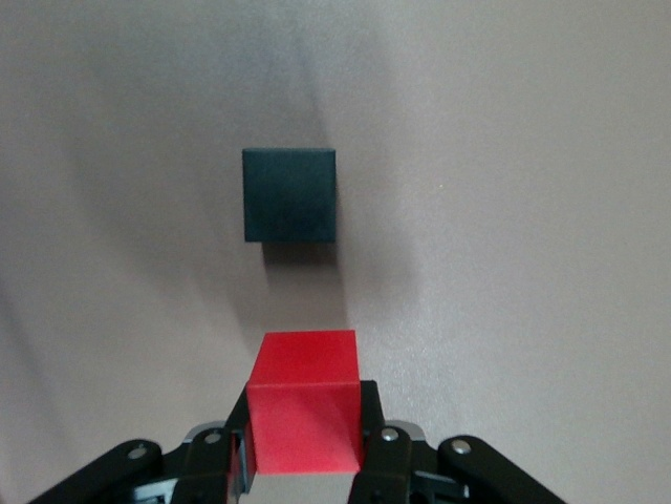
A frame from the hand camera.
**Question:** Hey, how wide's the matte black cube near (290,195)?
A. 3.4cm
B. 6.1cm
**Answer:** A. 3.4cm

**Question:** What's the minimum gripper opening that fits around the red cube near (305,404)?
A. 3.5cm
B. 7.0cm
C. 4.9cm
D. 2.5cm
**Answer:** A. 3.5cm

**Question:** As seen in the photo, which lies farther from the camera: the matte black cube near (290,195) or the red cube near (305,404)?
A. the matte black cube
B. the red cube
**Answer:** A. the matte black cube

